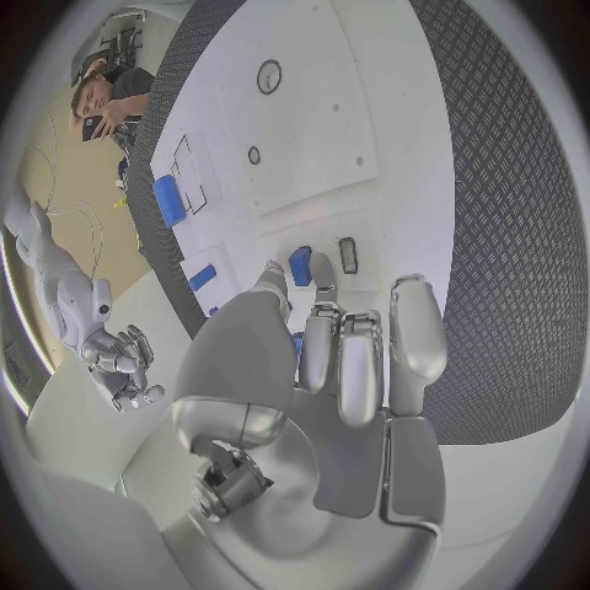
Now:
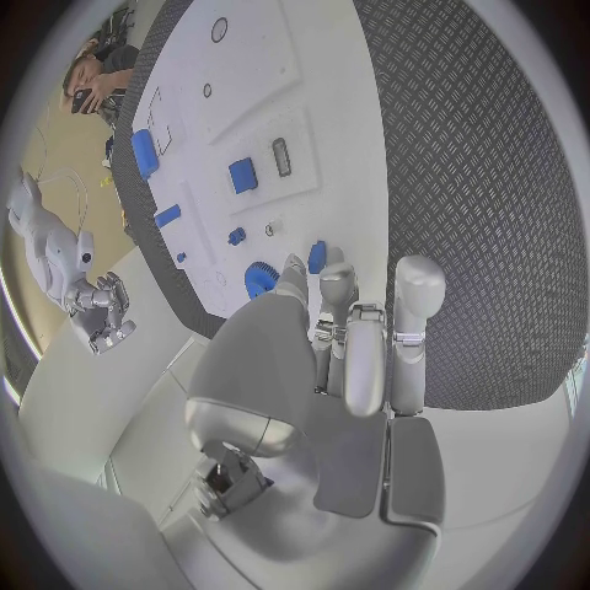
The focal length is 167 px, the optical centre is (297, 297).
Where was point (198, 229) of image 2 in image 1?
[237, 293]
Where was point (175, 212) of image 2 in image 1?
[209, 273]
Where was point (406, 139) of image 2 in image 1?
[466, 249]
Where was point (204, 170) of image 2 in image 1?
[247, 239]
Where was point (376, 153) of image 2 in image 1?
[441, 265]
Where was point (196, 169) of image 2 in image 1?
[236, 235]
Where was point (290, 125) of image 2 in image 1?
[361, 226]
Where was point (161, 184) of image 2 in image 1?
[189, 237]
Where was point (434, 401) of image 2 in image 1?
[457, 439]
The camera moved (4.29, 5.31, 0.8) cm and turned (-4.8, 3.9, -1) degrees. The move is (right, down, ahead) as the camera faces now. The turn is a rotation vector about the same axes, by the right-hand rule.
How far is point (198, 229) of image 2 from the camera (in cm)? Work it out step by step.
Match in image 1: (237, 293)
Lens distortion: too large to triangulate
Depth ≈ 20.5 cm
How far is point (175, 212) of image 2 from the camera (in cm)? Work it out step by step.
Match in image 1: (209, 273)
Lens distortion: too large to triangulate
Depth ≈ 18.6 cm
